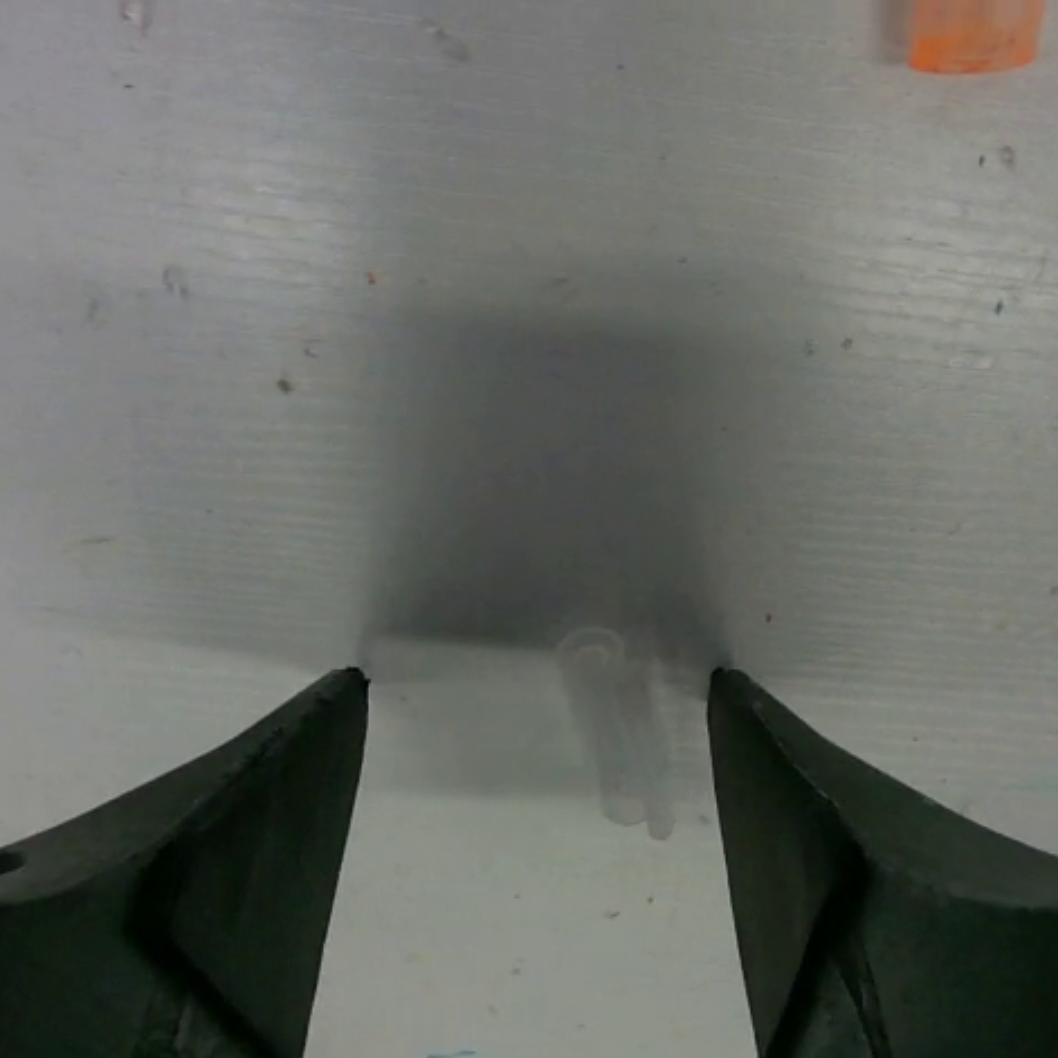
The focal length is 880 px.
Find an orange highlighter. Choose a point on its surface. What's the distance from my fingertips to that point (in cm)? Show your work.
Where the fingertips would meet: pixel (549, 691), depth ≈ 14.8 cm
Orange highlighter: pixel (946, 50), depth ≈ 9.3 cm
Forward = object depth − fingertip depth = 9.3 − 14.8 = -5.5 cm
Right of the fingertips ≈ 4.6 cm
Down from the fingertips ≈ -7.7 cm
Total distance = √(forward² + right² + down²) = √((-5.5)² + 4.6² + (-7.7)²) = 10.5 cm
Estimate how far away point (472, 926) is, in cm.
20.3
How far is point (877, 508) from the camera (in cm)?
12.9
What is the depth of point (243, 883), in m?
0.095
